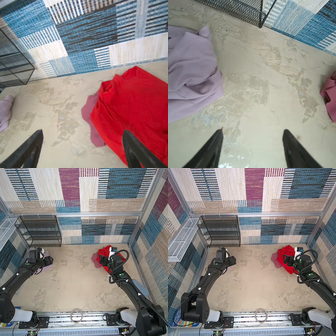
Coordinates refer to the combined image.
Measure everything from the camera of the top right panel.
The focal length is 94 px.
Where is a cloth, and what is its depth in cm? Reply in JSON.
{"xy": [169, 78], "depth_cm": 19.0}
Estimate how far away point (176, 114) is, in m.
0.21
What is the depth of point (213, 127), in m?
0.23
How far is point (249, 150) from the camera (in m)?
0.25
